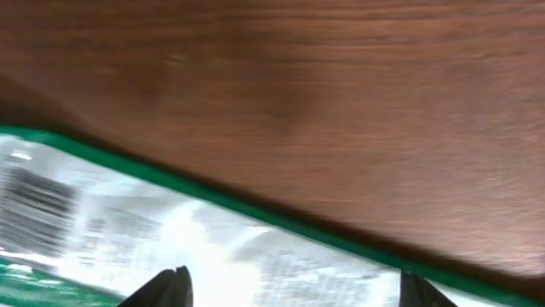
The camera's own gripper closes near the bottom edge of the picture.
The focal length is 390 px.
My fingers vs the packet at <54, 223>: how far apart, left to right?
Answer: left by 9.4 centimetres
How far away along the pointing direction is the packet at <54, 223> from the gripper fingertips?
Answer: 5.6 centimetres
